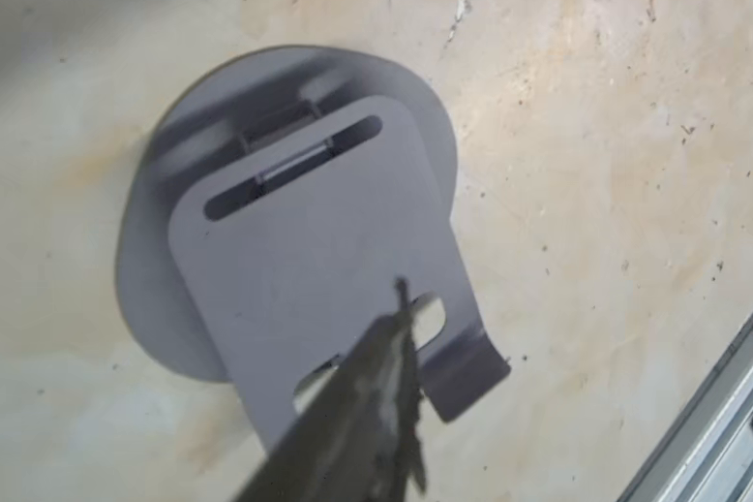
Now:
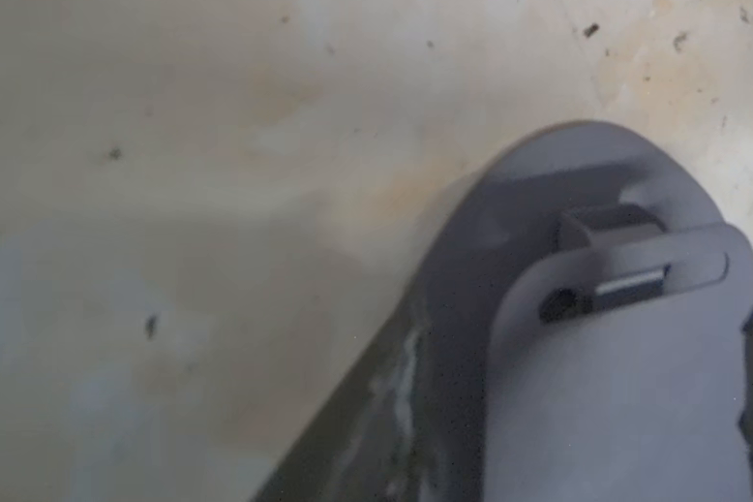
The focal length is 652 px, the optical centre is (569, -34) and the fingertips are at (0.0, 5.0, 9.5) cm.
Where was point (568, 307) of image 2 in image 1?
[241, 199]
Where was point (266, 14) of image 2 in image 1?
out of view
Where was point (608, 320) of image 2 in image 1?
[280, 193]
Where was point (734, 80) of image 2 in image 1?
out of view
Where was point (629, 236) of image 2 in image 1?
[285, 132]
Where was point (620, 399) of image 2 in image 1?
[314, 235]
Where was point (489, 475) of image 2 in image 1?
[210, 326]
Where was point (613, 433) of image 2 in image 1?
[309, 259]
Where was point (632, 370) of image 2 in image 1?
[311, 218]
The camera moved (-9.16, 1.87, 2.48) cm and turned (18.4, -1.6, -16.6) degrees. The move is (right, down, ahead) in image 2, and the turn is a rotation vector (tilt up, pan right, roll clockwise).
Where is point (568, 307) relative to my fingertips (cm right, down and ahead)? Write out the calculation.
In image 1: (241, 199)
Lens distortion: small
Without the rotation = (241, 199) rotated by (-18.4, 1.6, 16.6) degrees = (120, 339)
Parallax in x = 120 - 568 = -448 px
Pixels from centre = 120 - 569 = -449 px
Depth = (focal length · move right - pixels from centre · move ahead) / parallax = (652 · (-9.16) - (-449) · 2.48) / (-448) = (-5972.32 - (-1113.52)) / (-448) = -4858.8 / (-448) = 10.8 cm
Right of the camera ≈ 0.0 cm
Down from the camera ≈ 5.3 cm
From the fingertips = (right, down, depth) - fingertips = (0.0, 5.3, 10.8) - (0.0, 5.0, 9.5) = (0.0, 0.3, 1.3) cm
Is that point where the fingertips would close? maybe
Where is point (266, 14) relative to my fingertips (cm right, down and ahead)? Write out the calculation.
In image 1: out of view, so can't triangulate
Depth by eye ≈ 9.9 cm
Right of the camera = (x - centre x) · depth / focal length = (266 - 569) · 9.9 / 652 = -4.6 cm
Down from the camera = (y - centre y) · depth / focal length = (14 - (-34)) · 9.9 / 652 = 0.7 cm
From the fingertips = (right, down, depth) - fingertips = (-4.6, 0.7, 9.9) - (0.0, 5.0, 9.5) = (-4.6, -4.3, 0.4) cm
Is that point where the fingertips would close? no
